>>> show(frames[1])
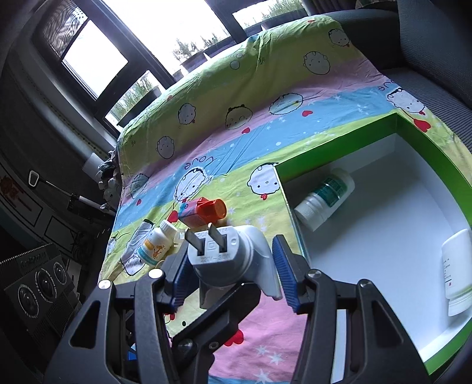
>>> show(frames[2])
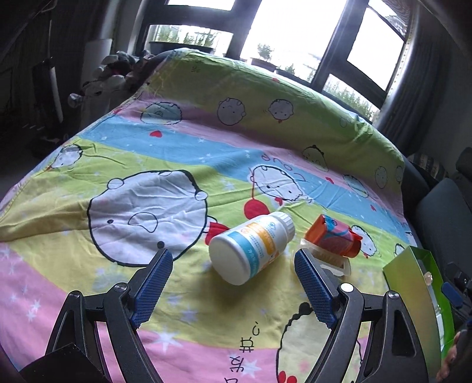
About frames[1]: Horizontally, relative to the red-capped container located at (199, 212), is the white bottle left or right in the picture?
right

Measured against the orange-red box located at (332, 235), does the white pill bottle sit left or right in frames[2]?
left

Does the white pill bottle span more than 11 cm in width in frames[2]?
no

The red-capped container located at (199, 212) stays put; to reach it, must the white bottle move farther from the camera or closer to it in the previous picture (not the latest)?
farther

